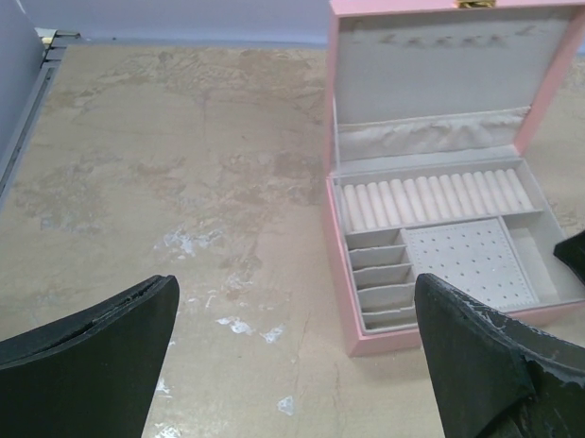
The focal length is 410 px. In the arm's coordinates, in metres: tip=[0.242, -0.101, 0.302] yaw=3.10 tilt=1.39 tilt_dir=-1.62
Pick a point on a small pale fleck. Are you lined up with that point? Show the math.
Small pale fleck: pixel (285, 404)
Spot straight below the gripper: (290, 399)
Gap right in the image ~ -0.005 m
Gap up in the image ~ -0.004 m
Image right, in the arm's axes = (cos(yaw), sin(yaw)) = (cos(3.10), sin(3.10)) = (-0.999, 0.042)
Image up, in the arm's axes = (-sin(yaw), cos(yaw)) = (-0.042, -0.999)
Move = gap right * image right + gap up * image up = -0.005 * (-0.999, 0.042) + (-0.004) * (-0.042, -0.999) = (0.005, 0.004) m
Target = tip + move = (0.242, -0.101) + (0.005, 0.004) = (0.247, -0.097) m
Length of the move = sqrt(0.005**2 + 0.004**2) = 0.006 m
Lined up (within 0.02 m)? 0.006 < 0.02, so yes
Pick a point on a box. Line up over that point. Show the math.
Box: pixel (447, 62)
Spot straight below the gripper: (290, 399)
Gap right in the image ~ 0.129 m
Gap up in the image ~ 0.250 m
Image right, in the arm's axes = (cos(yaw), sin(yaw)) = (cos(3.10), sin(3.10)) = (-0.999, 0.042)
Image up, in the arm's axes = (-sin(yaw), cos(yaw)) = (-0.042, -0.999)
Move = gap right * image right + gap up * image up = 0.129 * (-0.999, 0.042) + 0.250 * (-0.042, -0.999) = (-0.139, -0.244) m
Target = tip + move = (0.242, -0.101) + (-0.139, -0.244) = (0.103, -0.345) m
Length of the move = sqrt((-0.139)**2 + (-0.244)**2) = 0.281 m
Already lined up (within 0.02 m)? 0.281 >= 0.02, so no
